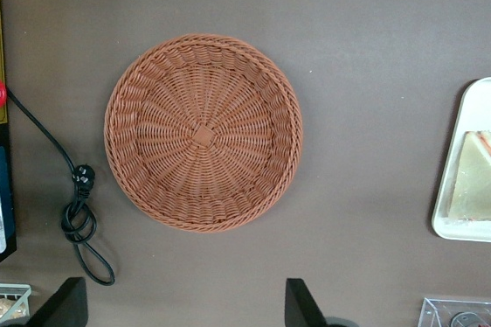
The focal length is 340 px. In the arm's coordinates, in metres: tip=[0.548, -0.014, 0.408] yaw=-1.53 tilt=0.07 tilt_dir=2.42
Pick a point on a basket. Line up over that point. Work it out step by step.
Basket: pixel (204, 126)
Going straight down, the gripper lands at: (216, 154)
Gap right in the image ≈ -0.018 m
Gap up in the image ≈ 0.046 m
Image right, in the arm's axes = (cos(yaw), sin(yaw)) = (cos(-1.53), sin(-1.53)) = (0.041, -0.999)
Image up, in the arm's axes = (-sin(yaw), cos(yaw)) = (0.999, 0.041)
Move = gap right × image right + gap up × image up = -0.018 × (0.041, -0.999) + 0.046 × (0.999, 0.041) = (0.045, 0.020) m
Target = tip + move = (0.548, -0.014) + (0.045, 0.020) = (0.593, 0.006) m
Length of the move = √(0.045² + 0.020²) = 0.049 m
Lined up already (within 0.02 m)? 0.049 ≥ 0.02, so no
